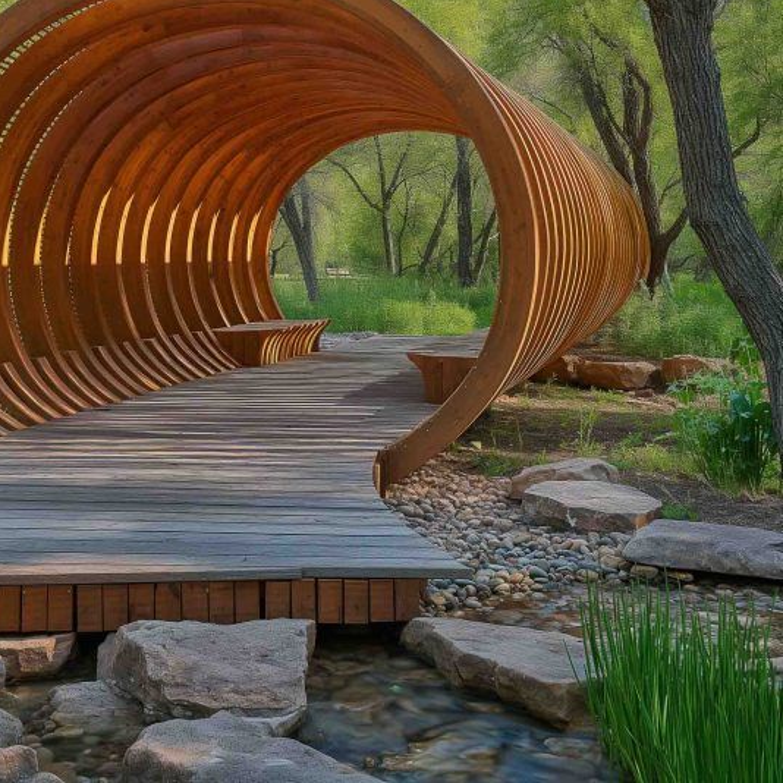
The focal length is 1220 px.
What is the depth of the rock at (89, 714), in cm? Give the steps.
Edge pixels: (47, 712), (143, 716)
Actual span: about 31.3 cm
Span in pixels = sqrt((143 - 47)^2 + (716 - 712)^2) = 96 px
Distance = focal length * actual span / span in pixels = 1220 * 31.3 / 96 = 397.8 cm
